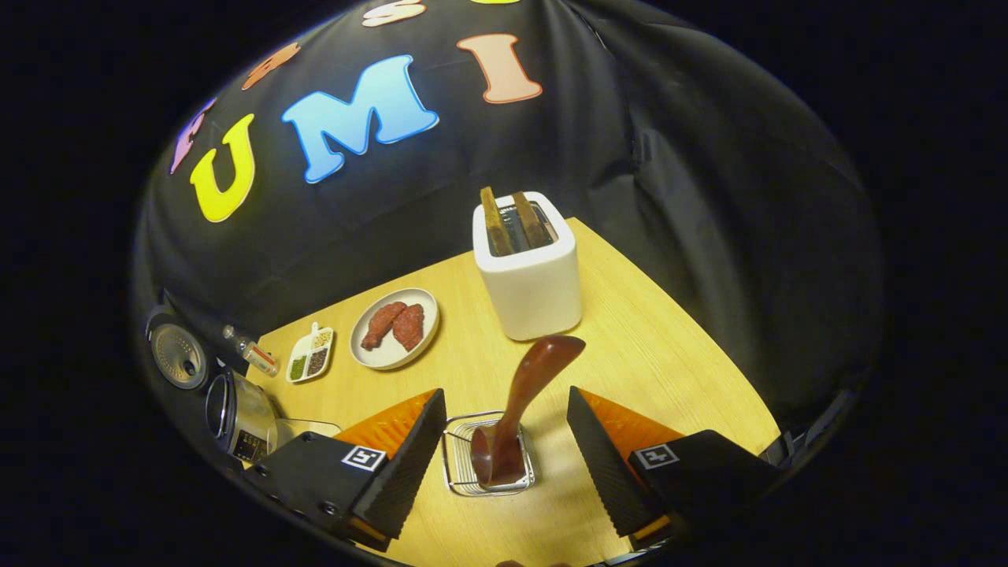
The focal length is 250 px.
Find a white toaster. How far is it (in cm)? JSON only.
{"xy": [528, 276], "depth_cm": 27.5}
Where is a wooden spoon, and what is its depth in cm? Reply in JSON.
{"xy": [516, 410], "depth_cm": 15.9}
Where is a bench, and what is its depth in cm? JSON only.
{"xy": [646, 355], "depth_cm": 29.4}
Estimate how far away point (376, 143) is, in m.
0.411
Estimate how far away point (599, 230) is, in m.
0.738
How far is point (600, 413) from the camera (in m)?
0.107
